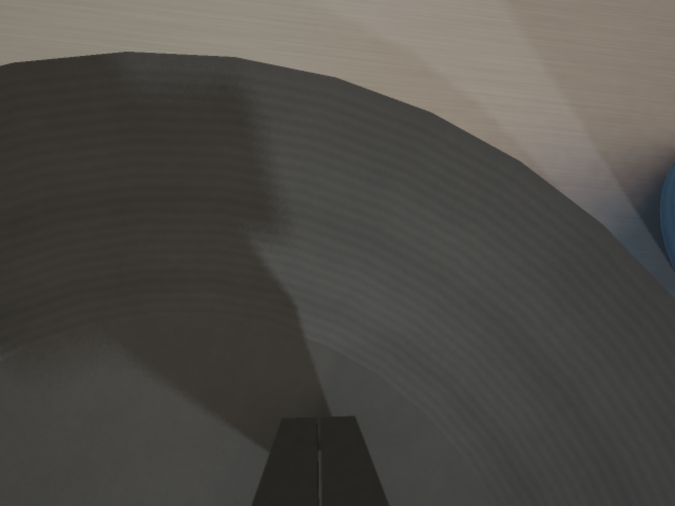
Question: Which way should you move, and how far in each direction, so you point directly at the surface at [509, 278]?
Answer: 4.2 centimetres right, then 2.2 centimetres up.

Question: Could you tell me the side and height adjustment to line the gripper up with the surface at [222, 373]?
Answer: 2.0 centimetres left, then 0.6 centimetres up.

Question: The gripper needs to line up with the surface at [77, 410]; what side-to-side move does that take?
Answer: 4.8 centimetres left.

Question: Quick check: fingertips to the surface at [222, 373], along the approach axis, how far?
Answer: 1.3 centimetres.

